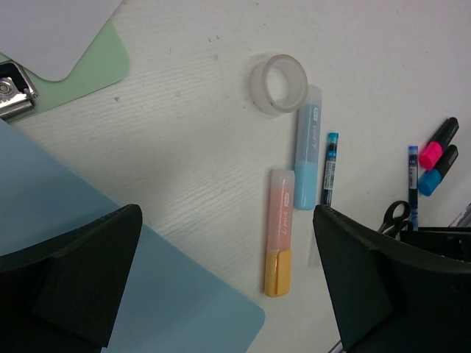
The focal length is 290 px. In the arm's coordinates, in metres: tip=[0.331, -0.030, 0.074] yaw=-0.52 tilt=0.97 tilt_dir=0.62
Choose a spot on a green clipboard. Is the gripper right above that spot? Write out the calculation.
Green clipboard: at (101, 66)
Where the gripper would land: (175, 198)
Gap right in the picture ~ -0.050 m
Gap up in the picture ~ 0.089 m
Picture right, in the arm's axes = (cos(yaw), sin(yaw)) = (cos(-0.52), sin(-0.52)) = (0.868, -0.497)
Picture up, in the arm's axes = (-sin(yaw), cos(yaw)) = (0.497, 0.868)
Move = gap right * picture right + gap up * picture up = -0.050 * (0.868, -0.497) + 0.089 * (0.497, 0.868) = (0.001, 0.102) m
Target = tip + move = (0.331, -0.030) + (0.001, 0.102) = (0.332, 0.072) m
Distance to move = sqrt(0.001**2 + 0.102**2) = 0.102 m
Lined up (within 0.02 m)? 0.102 >= 0.02, so no
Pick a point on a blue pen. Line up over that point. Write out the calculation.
Blue pen: at (413, 148)
Where the gripper would land: (175, 198)
Gap right in the picture ~ 0.334 m
Gap up in the picture ~ 0.048 m
Picture right, in the arm's axes = (cos(yaw), sin(yaw)) = (cos(-0.52), sin(-0.52)) = (0.868, -0.497)
Picture up, in the arm's axes = (-sin(yaw), cos(yaw)) = (0.497, 0.868)
Move = gap right * picture right + gap up * picture up = 0.334 * (0.868, -0.497) + 0.048 * (0.497, 0.868) = (0.314, -0.124) m
Target = tip + move = (0.331, -0.030) + (0.314, -0.124) = (0.645, -0.154) m
Distance to move = sqrt(0.314**2 + (-0.124)**2) = 0.338 m
Already lined up (within 0.02 m)? 0.338 >= 0.02, so no
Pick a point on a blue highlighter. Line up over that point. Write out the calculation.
Blue highlighter: at (310, 112)
Where the gripper would land: (175, 198)
Gap right in the picture ~ 0.126 m
Gap up in the picture ~ 0.074 m
Picture right, in the arm's axes = (cos(yaw), sin(yaw)) = (cos(-0.52), sin(-0.52)) = (0.868, -0.497)
Picture up, in the arm's axes = (-sin(yaw), cos(yaw)) = (0.497, 0.868)
Move = gap right * picture right + gap up * picture up = 0.126 * (0.868, -0.497) + 0.074 * (0.497, 0.868) = (0.146, 0.002) m
Target = tip + move = (0.331, -0.030) + (0.146, 0.002) = (0.477, -0.028) m
Distance to move = sqrt(0.146**2 + 0.002**2) = 0.146 m
Already lined up (within 0.02 m)? 0.146 >= 0.02, so no
